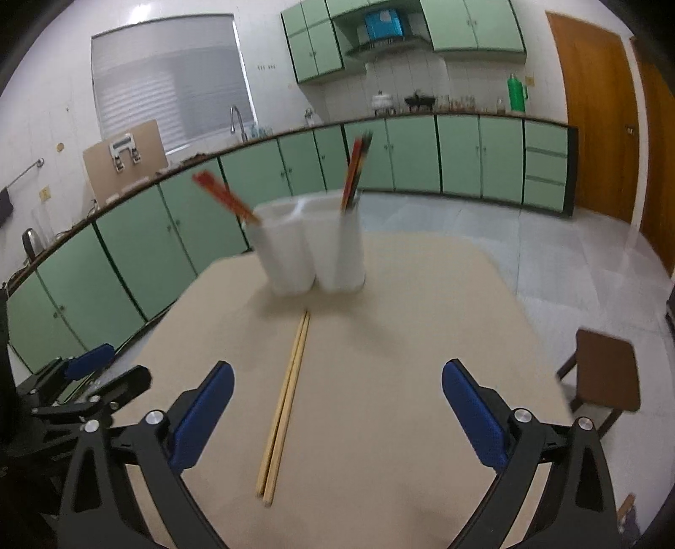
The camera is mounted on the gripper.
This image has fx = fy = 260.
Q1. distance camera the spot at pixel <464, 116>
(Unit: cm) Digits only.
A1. 148.7

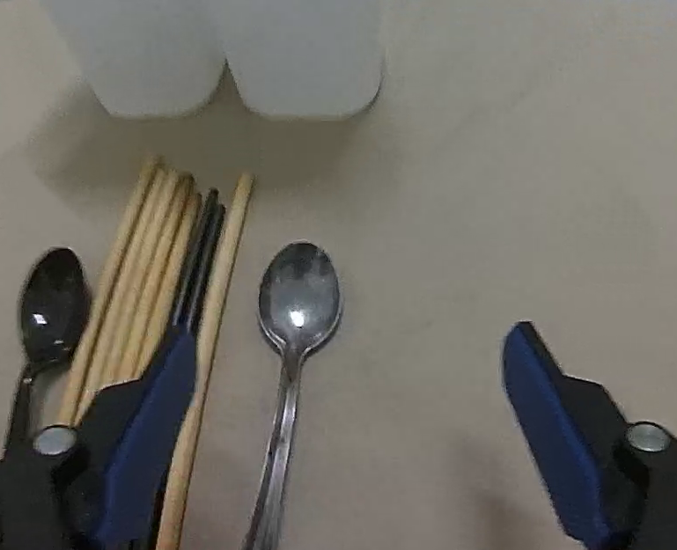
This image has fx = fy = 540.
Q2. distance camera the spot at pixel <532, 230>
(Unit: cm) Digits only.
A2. 19.2

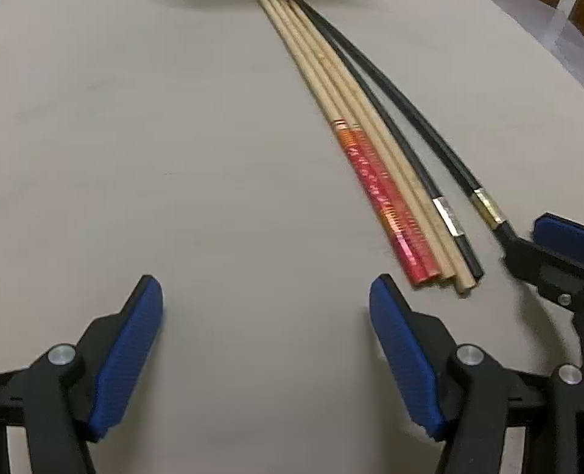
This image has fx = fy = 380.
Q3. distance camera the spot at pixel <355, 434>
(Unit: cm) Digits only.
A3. 10.8

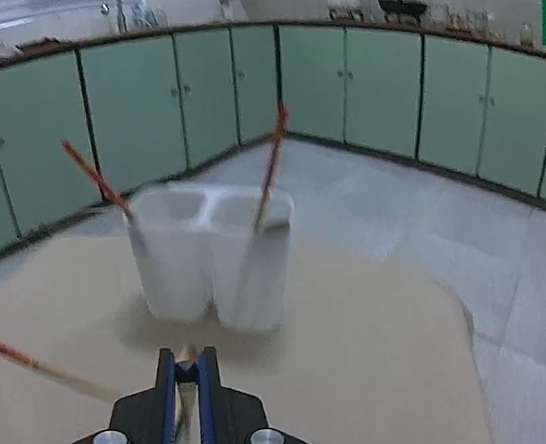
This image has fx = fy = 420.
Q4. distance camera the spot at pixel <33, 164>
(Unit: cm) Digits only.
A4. 141.2

